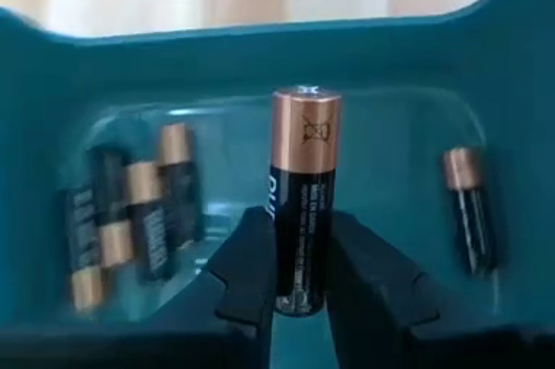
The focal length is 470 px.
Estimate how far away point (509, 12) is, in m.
0.143
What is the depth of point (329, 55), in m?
0.177
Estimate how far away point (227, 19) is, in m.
0.205
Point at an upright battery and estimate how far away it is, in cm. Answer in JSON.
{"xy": [305, 199], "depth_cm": 9.4}
